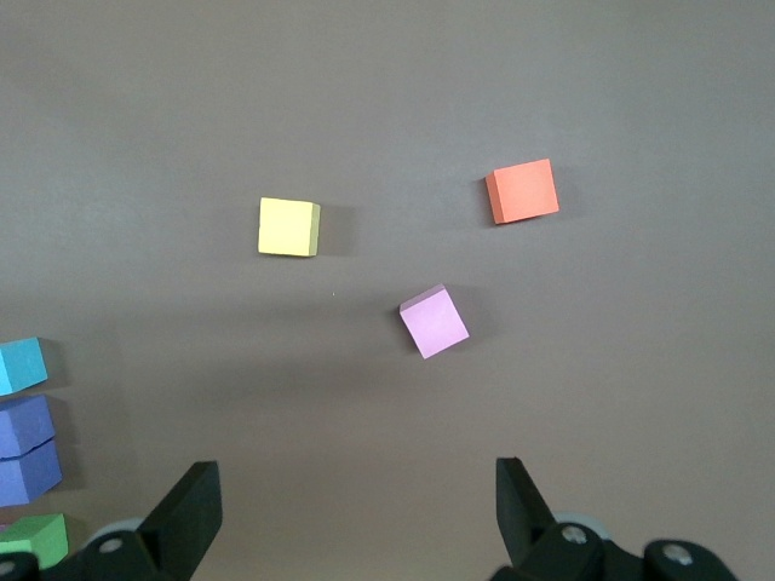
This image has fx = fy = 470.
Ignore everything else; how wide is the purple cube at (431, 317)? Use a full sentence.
From the image, the width of the purple cube at (431, 317) is estimated at 2.3 inches.
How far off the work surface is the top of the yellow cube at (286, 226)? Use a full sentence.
The top of the yellow cube at (286, 226) is 2.4 inches above the work surface.
